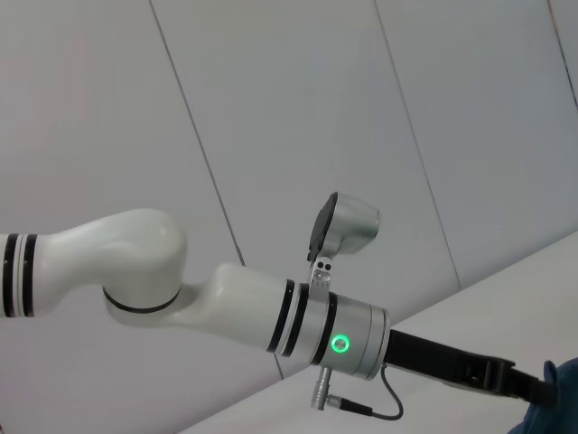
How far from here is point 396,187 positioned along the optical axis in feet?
3.305

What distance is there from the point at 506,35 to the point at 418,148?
0.302 m

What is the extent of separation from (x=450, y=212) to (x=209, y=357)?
52.3 cm

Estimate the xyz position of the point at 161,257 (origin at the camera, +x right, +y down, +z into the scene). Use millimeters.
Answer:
(-98, 28, 406)

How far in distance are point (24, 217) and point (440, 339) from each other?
2.104ft

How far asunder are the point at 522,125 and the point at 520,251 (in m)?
0.255

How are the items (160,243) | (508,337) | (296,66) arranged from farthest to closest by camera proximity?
(296,66) > (508,337) > (160,243)

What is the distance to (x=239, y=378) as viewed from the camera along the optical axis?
905mm

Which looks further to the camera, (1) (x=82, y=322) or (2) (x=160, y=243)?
(1) (x=82, y=322)

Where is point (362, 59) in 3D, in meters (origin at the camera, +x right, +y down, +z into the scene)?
(0.121, -0.283, 0.973)

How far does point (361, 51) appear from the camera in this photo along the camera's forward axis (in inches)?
38.26

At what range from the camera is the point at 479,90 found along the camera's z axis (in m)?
1.069

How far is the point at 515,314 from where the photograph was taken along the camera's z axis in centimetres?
85.2

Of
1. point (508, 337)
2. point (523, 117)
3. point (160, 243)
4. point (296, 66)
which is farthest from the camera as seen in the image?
point (523, 117)

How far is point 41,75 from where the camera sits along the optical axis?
0.780 m

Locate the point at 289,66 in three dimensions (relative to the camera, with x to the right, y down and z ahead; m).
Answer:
(-0.008, -0.256, 0.922)

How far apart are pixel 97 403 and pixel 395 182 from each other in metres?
0.617

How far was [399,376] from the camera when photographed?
2.541 feet

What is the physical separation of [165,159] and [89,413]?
0.397 meters

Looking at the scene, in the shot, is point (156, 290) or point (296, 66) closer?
point (156, 290)

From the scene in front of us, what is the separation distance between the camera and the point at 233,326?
438 millimetres

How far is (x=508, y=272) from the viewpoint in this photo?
106.0cm

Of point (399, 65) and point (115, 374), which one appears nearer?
point (115, 374)
